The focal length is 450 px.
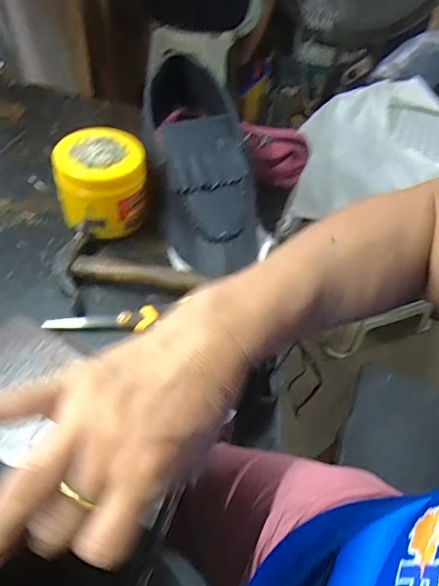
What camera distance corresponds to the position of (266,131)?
61.5 cm

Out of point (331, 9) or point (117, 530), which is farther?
point (331, 9)

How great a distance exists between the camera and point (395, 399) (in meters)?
0.66

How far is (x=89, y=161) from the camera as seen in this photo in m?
0.48

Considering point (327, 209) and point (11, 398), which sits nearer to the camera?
point (11, 398)

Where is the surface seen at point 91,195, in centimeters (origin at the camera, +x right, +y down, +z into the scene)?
(-13.6, -10.4, 48.0)

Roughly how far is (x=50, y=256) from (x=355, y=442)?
1.527ft

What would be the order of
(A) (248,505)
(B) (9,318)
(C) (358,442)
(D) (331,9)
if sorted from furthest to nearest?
(D) (331,9)
(C) (358,442)
(A) (248,505)
(B) (9,318)

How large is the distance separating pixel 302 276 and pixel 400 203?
95 mm

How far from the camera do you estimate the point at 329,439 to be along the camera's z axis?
112.2 centimetres

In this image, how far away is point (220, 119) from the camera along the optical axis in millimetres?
517

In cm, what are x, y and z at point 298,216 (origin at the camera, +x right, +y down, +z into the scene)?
(20.2, -19.4, 114.9)

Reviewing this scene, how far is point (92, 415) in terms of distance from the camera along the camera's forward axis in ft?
0.68

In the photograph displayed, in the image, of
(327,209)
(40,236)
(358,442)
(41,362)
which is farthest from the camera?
(327,209)

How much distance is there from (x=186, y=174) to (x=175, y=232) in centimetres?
6.5

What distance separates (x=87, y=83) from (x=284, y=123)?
1.05 metres

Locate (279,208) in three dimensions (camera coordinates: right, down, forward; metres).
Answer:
(0.081, -0.115, 0.616)

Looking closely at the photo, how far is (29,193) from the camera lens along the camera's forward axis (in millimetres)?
577

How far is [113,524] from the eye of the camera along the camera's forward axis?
7.86 inches

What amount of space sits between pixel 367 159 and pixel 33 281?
808 millimetres

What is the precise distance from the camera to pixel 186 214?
0.50 meters

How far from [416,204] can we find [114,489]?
257 millimetres

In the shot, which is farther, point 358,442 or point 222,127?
point 358,442
